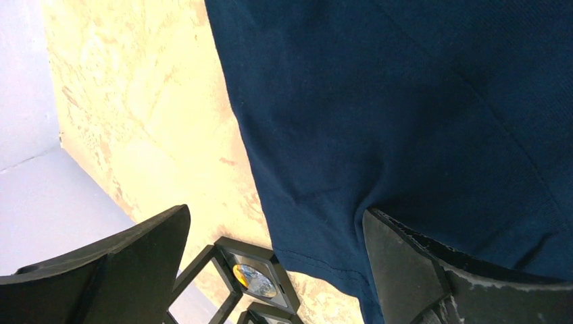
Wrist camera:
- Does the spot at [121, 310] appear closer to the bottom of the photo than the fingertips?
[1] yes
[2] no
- 1
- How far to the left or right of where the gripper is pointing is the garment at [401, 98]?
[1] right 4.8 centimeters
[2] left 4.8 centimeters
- 1
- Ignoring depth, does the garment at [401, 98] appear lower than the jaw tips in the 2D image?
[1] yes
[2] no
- 2
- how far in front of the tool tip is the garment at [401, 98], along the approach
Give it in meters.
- 0.009 meters
